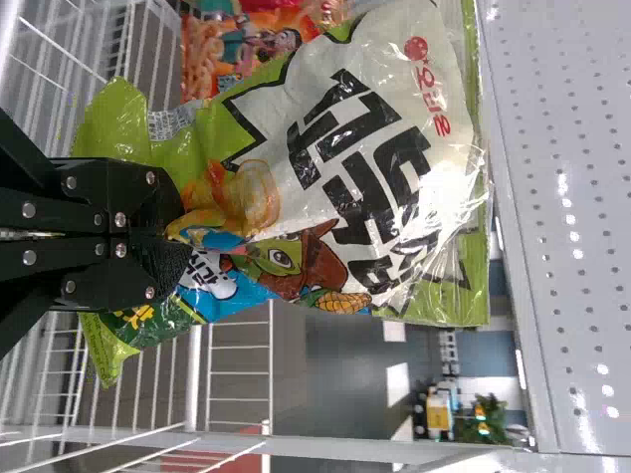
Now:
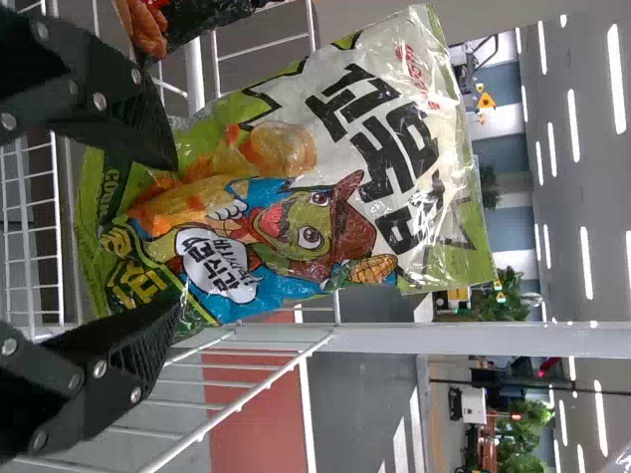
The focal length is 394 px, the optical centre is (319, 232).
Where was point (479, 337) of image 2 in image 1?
[354, 447]
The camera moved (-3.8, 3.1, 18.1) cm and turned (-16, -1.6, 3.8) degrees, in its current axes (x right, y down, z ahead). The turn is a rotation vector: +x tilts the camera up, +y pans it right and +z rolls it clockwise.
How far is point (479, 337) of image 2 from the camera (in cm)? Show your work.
Match in image 1: (354, 447)
Lens distortion: small
With the camera's turn undone = (354, 447) rotated by (16, 1.6, -3.8) degrees = (371, 318)
Parallax in x = 371 - 479 = -108 px
Pixels from centre = 371 - 319 = 52 px
Depth = (focal length × move right - pixels from centre × move ahead) / parallax = (394 × (-3.8) - 52 × 18.1) / (-108) = (-1497.2 - 941.2) / (-108) = -2438.4 / (-108) = 22.6 cm
